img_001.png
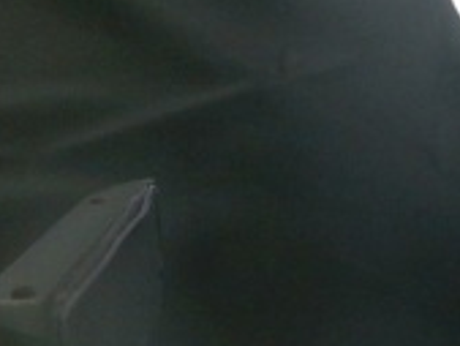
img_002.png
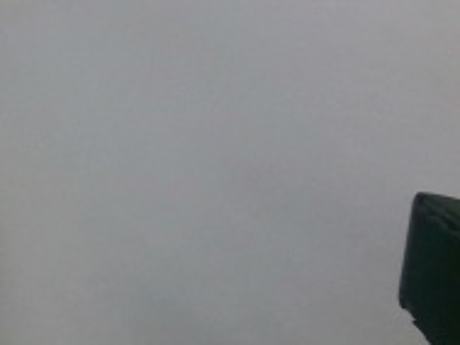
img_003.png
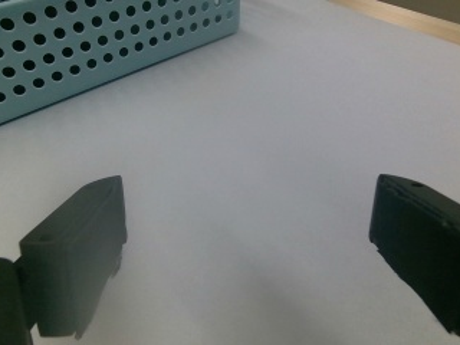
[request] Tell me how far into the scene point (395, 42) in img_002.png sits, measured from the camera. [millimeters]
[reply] 267 millimetres
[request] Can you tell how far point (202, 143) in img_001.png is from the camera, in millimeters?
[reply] 164 millimetres
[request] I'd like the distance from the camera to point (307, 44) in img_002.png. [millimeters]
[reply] 267 millimetres
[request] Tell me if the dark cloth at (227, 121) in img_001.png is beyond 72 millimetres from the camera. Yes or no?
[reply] yes
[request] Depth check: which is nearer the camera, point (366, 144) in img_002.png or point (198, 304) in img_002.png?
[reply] point (198, 304) in img_002.png
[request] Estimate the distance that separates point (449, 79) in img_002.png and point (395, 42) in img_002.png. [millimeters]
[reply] 33 millimetres
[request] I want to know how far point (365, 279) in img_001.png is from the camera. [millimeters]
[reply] 127 millimetres
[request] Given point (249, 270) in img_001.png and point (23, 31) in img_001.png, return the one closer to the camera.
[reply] point (249, 270) in img_001.png
